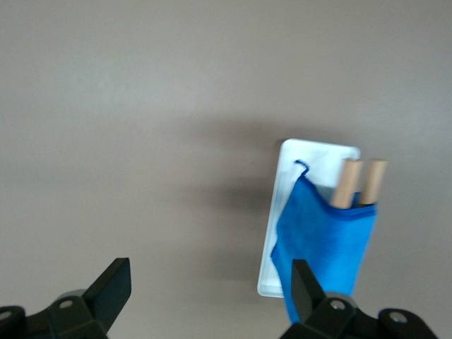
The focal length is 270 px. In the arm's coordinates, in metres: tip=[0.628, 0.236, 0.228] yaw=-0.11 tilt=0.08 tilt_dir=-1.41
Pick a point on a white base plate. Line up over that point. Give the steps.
White base plate: at (311, 151)
Spot straight below the gripper: (217, 190)
Error right in the image ~ 0.130 m
Error up in the image ~ 0.054 m
Image right, in the arm's axes = (cos(yaw), sin(yaw)) = (cos(-0.11), sin(-0.11)) = (0.994, -0.110)
Image up, in the arm's axes = (-sin(yaw), cos(yaw)) = (0.110, 0.994)
Move = error right * image right + error up * image up = 0.130 * (0.994, -0.110) + 0.054 * (0.110, 0.994) = (0.135, 0.039) m
New position = tip + move = (0.628, 0.236) + (0.135, 0.039) = (0.763, 0.275) m
Distance to move = sqrt(0.135**2 + 0.039**2) = 0.141 m
Lined up before the move (within 0.02 m)? 0.141 >= 0.02, so no
